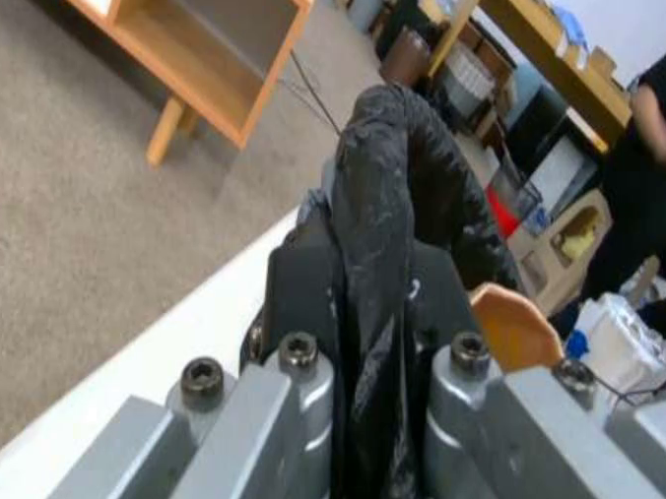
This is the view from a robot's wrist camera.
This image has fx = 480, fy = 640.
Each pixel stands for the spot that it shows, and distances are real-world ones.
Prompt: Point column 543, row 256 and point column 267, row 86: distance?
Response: About 184.4 centimeters

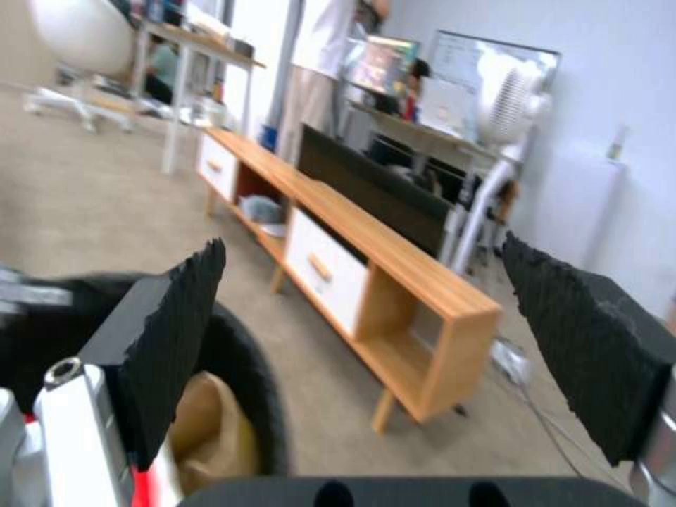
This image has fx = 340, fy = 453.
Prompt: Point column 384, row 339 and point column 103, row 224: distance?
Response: About 128.3 centimeters

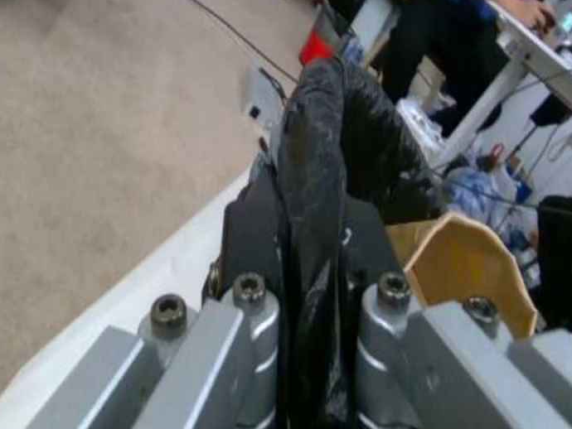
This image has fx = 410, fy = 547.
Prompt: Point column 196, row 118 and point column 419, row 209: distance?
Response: About 101.7 centimeters

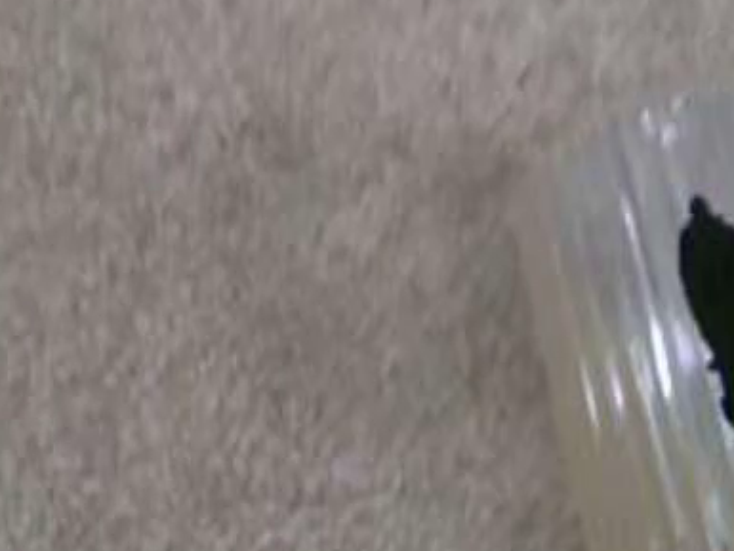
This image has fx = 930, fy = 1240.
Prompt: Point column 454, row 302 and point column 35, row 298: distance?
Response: About 9.0 centimeters

